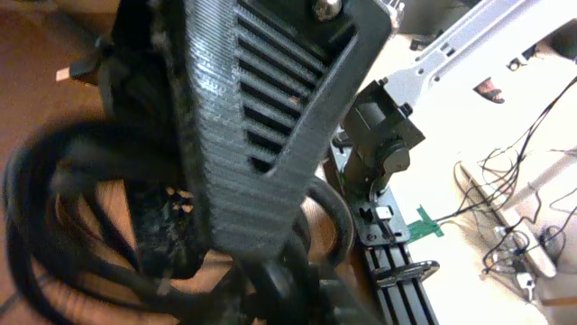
the spot at pixel column 498, row 282–the spot at pixel column 425, row 26 distance (centimeters): 213
estimated depth of the spot at pixel column 543, row 35 (centimeters): 27
nearer of the spot at pixel column 462, row 219 and the spot at pixel column 499, row 299: spot at pixel column 499, row 299
the spot at pixel column 43, row 23 observed depth (centimeters): 65
distant one of the spot at pixel column 425, row 26, the spot at pixel column 489, row 250: spot at pixel column 425, row 26
camera-to-spot at pixel column 498, row 282 distance (centimeters): 124
estimated 3D distance, the spot at pixel column 489, row 250 to the spot at pixel column 462, row 219 (centimeters): 17
